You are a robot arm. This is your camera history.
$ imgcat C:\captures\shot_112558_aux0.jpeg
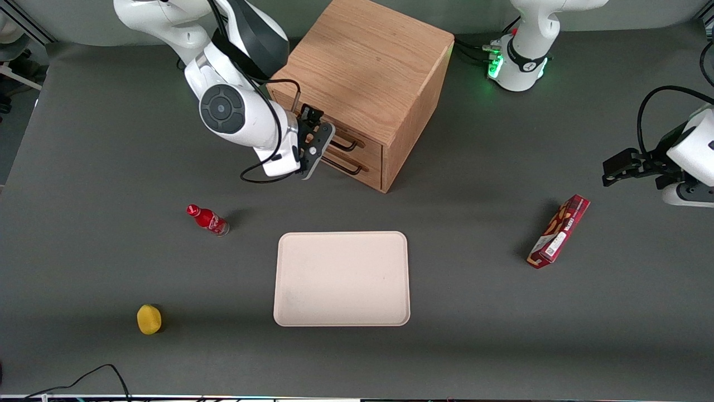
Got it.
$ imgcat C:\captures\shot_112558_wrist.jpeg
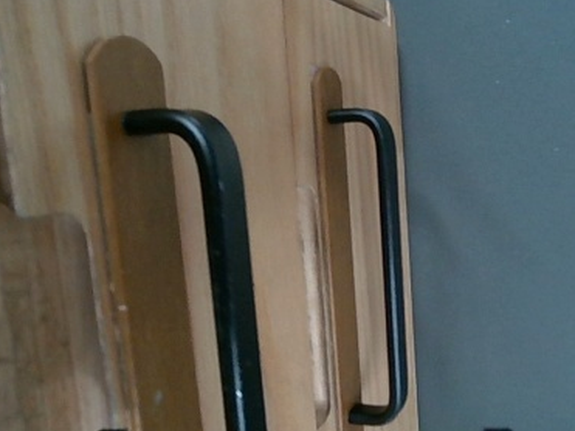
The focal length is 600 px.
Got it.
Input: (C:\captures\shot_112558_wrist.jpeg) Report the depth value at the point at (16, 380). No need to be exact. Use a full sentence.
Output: The estimated depth of the point at (16, 380) from the camera is 15 cm.
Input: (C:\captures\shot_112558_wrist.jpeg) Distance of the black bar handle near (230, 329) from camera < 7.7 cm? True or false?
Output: False.
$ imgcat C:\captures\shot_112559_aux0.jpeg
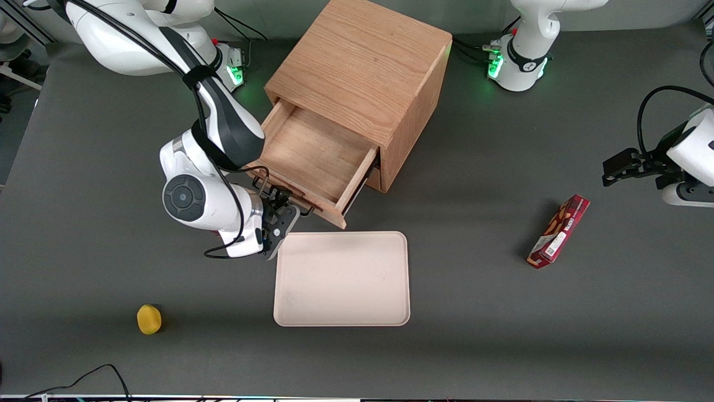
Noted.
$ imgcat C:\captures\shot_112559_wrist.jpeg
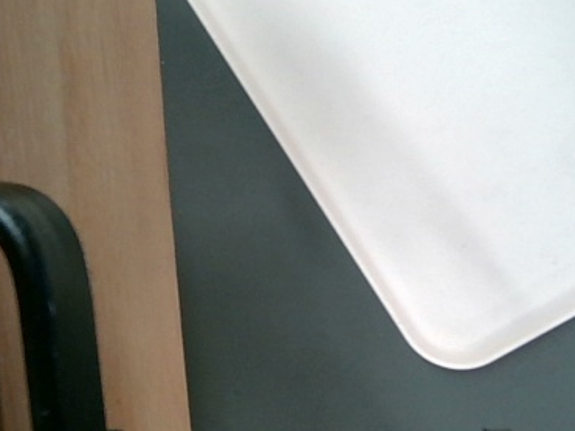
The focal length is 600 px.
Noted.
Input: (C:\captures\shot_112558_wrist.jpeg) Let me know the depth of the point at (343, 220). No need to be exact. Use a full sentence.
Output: The depth of the point at (343, 220) is 32 cm.
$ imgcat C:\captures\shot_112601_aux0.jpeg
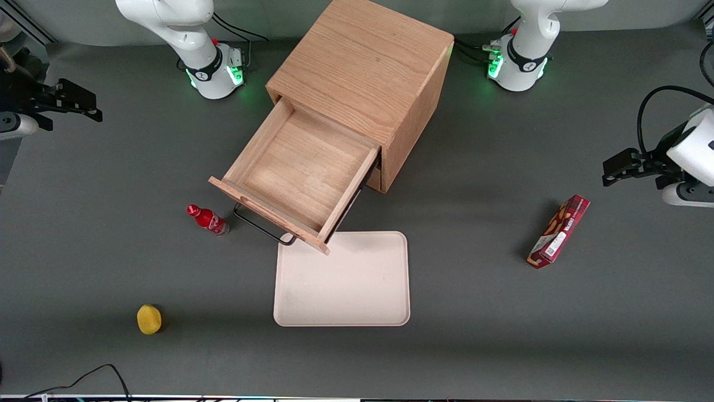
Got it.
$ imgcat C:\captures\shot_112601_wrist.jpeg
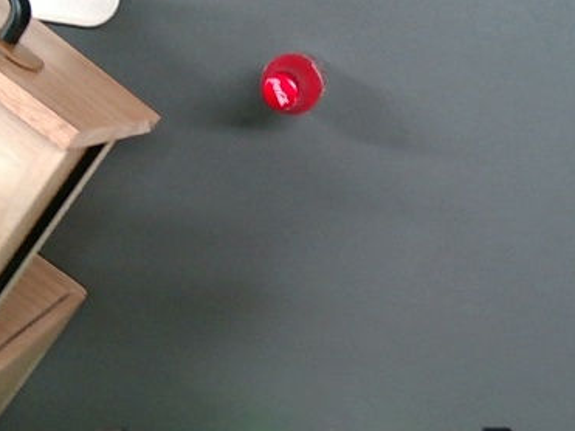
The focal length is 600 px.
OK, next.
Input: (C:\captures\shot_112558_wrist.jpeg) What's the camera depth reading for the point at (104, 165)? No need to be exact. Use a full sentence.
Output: In camera coordinates, the point at (104, 165) has a depth of 17 cm.
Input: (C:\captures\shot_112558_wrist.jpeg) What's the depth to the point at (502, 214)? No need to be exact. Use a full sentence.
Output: The estimated depth of the point at (502, 214) from the camera is 40 cm.
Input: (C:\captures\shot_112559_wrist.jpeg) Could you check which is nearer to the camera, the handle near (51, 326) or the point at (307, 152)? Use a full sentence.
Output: In the depth comparison of the handle near (51, 326) and the point at (307, 152), the closer one is the handle near (51, 326).
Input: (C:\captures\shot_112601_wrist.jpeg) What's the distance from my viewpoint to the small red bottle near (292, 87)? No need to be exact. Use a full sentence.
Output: The range from the camera to the small red bottle near (292, 87) is 45 cm.
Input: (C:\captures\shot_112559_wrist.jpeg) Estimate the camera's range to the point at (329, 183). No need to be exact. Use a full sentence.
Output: The point at (329, 183) sits 36 cm from the camera.
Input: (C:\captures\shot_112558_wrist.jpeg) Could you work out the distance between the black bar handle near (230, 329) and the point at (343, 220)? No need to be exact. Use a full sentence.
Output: In the real scene, the black bar handle near (230, 329) and the point at (343, 220) are separated by 16 cm, point to point.
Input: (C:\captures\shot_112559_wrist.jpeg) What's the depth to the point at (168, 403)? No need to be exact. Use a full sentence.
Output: The camera sees the point at (168, 403) at a depth of 22 cm.
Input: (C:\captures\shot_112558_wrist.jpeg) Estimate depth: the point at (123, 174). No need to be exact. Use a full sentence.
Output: The point at (123, 174) appears at a camera distance of 17 cm.
